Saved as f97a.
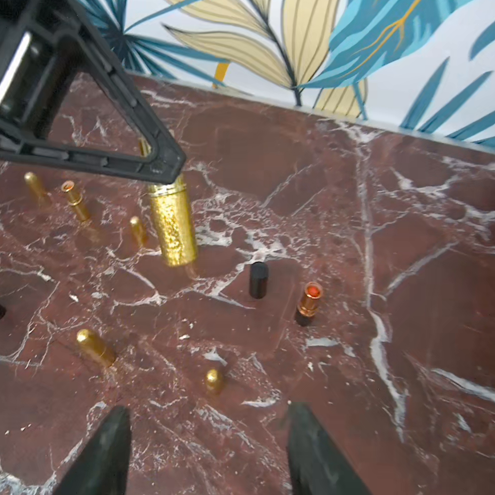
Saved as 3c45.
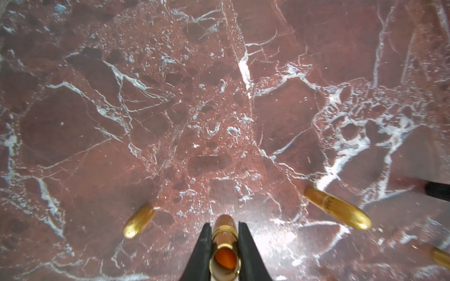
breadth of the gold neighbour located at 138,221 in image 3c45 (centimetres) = 1.8
